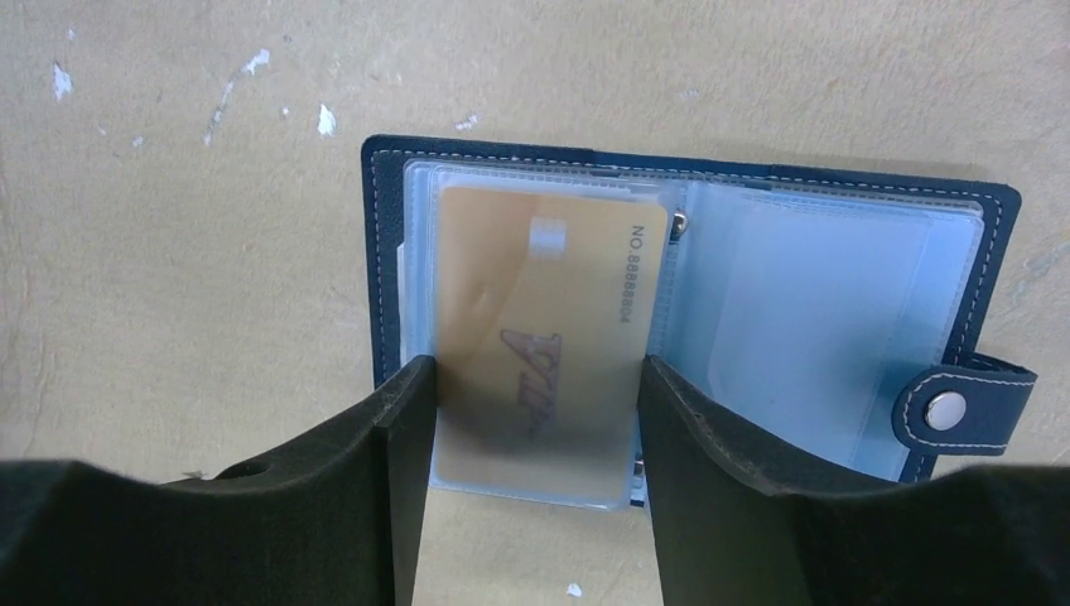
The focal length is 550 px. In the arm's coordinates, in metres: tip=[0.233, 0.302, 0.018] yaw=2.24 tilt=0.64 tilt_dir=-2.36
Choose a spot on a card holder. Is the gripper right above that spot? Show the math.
Card holder: at (830, 265)
Spot straight below the gripper: (539, 368)
Error right in the image ≈ 0.072 m
Error up in the image ≈ 0.030 m
Image right, in the arm's axes = (cos(yaw), sin(yaw)) = (cos(2.24), sin(2.24)) = (-0.620, 0.784)
Image up, in the arm's axes = (-sin(yaw), cos(yaw)) = (-0.784, -0.620)
Move = error right × image right + error up × image up = 0.072 × (-0.620, 0.784) + 0.030 × (-0.784, -0.620) = (-0.068, 0.038) m
Goal = tip + move = (0.233, 0.302) + (-0.068, 0.038) = (0.165, 0.340) m
Length of the move = √((-0.068)² + 0.038²) = 0.078 m
Lined up (within 0.02 m)? 0.078 ≥ 0.02, so no
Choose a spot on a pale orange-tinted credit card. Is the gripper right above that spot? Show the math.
Pale orange-tinted credit card: at (548, 258)
Spot straight below the gripper: (539, 368)
Error right in the image ≈ 0.003 m
Error up in the image ≈ 0.032 m
Image right, in the arm's axes = (cos(yaw), sin(yaw)) = (cos(2.24), sin(2.24)) = (-0.620, 0.784)
Image up, in the arm's axes = (-sin(yaw), cos(yaw)) = (-0.784, -0.620)
Move = error right × image right + error up × image up = 0.003 × (-0.620, 0.784) + 0.032 × (-0.784, -0.620) = (-0.027, -0.017) m
Goal = tip + move = (0.233, 0.302) + (-0.027, -0.017) = (0.206, 0.285) m
Length of the move = √((-0.027)² + (-0.017)²) = 0.032 m
Lined up (within 0.02 m)? 0.032 ≥ 0.02, so no
